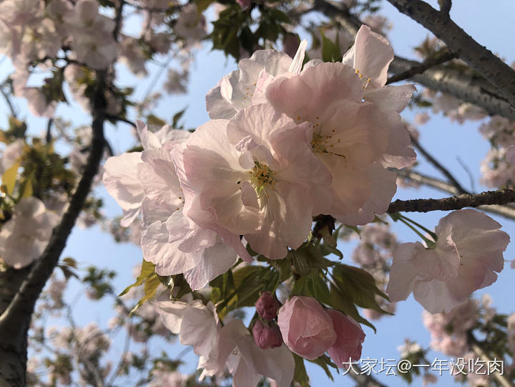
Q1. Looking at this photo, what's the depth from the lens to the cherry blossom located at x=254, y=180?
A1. 13.0 centimeters.

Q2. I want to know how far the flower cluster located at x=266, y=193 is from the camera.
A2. 12.8 centimeters.

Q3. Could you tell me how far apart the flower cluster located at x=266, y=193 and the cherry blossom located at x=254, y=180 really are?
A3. 0.6 centimeters.

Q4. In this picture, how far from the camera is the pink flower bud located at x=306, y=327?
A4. 13.8 centimeters.

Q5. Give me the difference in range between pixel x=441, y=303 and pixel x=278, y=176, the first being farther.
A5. 4.1 centimeters.

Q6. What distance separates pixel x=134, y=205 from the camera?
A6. 18.0 centimeters.

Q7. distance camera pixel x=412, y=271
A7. 16.0 centimeters.

